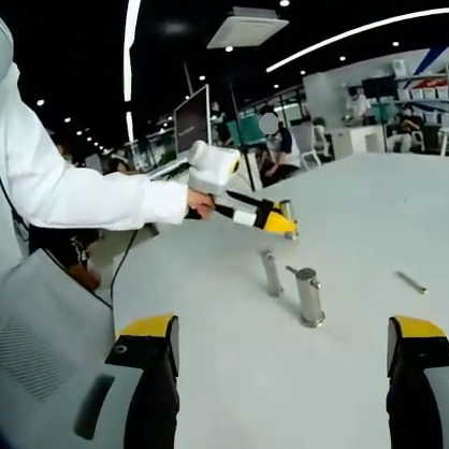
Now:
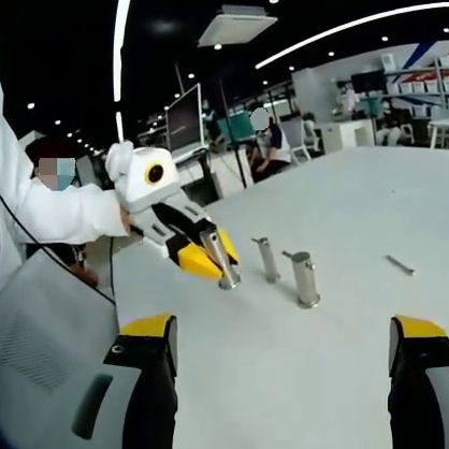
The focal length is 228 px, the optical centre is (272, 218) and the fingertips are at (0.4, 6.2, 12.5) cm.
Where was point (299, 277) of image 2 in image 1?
[303, 295]
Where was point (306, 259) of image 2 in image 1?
[312, 277]
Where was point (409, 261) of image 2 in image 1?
[420, 277]
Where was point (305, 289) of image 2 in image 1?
[309, 308]
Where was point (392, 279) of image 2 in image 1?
[401, 297]
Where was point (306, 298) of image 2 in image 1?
[310, 316]
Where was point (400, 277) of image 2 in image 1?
[410, 295]
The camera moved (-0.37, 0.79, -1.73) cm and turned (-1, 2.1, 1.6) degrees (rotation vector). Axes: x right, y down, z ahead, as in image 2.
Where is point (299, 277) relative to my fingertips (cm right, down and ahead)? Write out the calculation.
Same point in image 1: (303, 295)
Lens distortion: too large to triangulate
Depth by eye ≈ 22.9 cm
Right of the camera ≈ 2.8 cm
Down from the camera ≈ 6.1 cm
Offset = (right, down, depth) - fingertips = (2.8, 6.1, 22.9) - (0.4, 6.2, 12.5) = (2.4, -0.1, 10.4) cm
Would closing now pinch that exact spot? no
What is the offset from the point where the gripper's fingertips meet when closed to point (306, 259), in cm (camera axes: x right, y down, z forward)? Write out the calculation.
Same point in image 1: (312, 277)
Lens distortion: too large to triangulate
Depth by eye ≈ 21.7 cm
Right of the camera ≈ 3.4 cm
Down from the camera ≈ 4.0 cm
Offset = (right, down, depth) - fingertips = (3.4, 4.0, 21.7) - (0.4, 6.2, 12.5) = (3.0, -2.2, 9.2) cm
Would closing now pinch that exact spot? no
